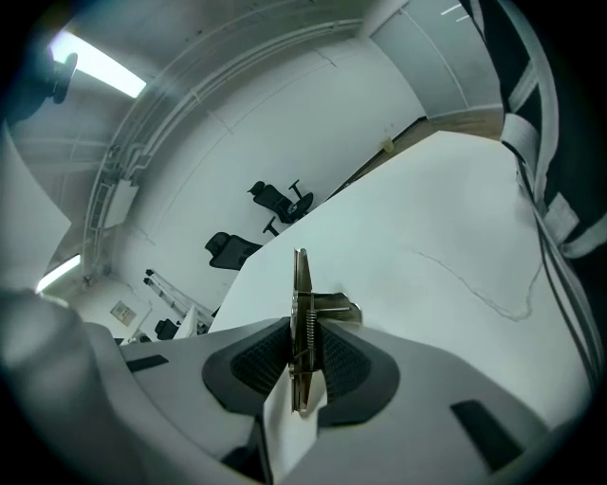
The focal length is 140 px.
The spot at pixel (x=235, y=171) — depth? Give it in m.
2.047 meters
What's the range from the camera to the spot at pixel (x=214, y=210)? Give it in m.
2.179 meters
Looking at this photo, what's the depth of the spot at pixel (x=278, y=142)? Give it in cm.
203.5 centimeters
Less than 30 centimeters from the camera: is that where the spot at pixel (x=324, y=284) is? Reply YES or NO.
YES
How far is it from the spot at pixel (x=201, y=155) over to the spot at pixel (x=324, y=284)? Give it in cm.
277.2 centimeters
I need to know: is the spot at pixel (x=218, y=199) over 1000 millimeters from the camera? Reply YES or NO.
YES
